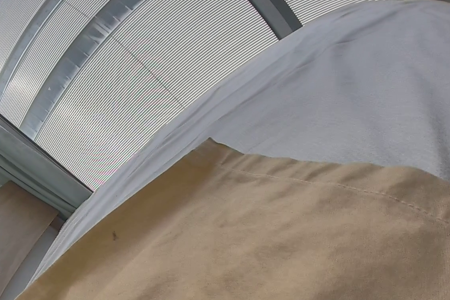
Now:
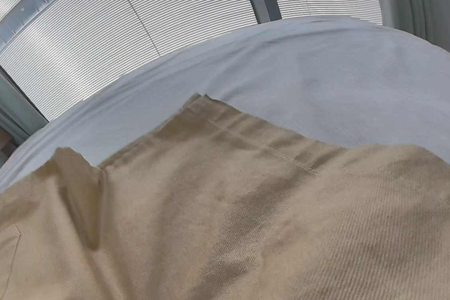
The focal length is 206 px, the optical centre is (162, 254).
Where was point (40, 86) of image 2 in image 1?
[79, 157]
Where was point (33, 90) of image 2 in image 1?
[72, 163]
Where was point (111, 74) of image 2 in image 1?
[147, 133]
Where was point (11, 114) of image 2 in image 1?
[55, 190]
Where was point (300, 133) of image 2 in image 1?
moved
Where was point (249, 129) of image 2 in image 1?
moved
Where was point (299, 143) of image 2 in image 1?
moved
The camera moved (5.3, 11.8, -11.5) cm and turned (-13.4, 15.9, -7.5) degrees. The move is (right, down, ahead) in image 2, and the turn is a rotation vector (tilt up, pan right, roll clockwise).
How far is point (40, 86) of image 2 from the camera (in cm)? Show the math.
Match in image 1: (79, 157)
Lens distortion: too large to triangulate
Depth by eye ≈ 88.3 cm
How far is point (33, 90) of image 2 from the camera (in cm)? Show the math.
Match in image 1: (72, 163)
Lens distortion: too large to triangulate
Depth by eye ≈ 89.5 cm
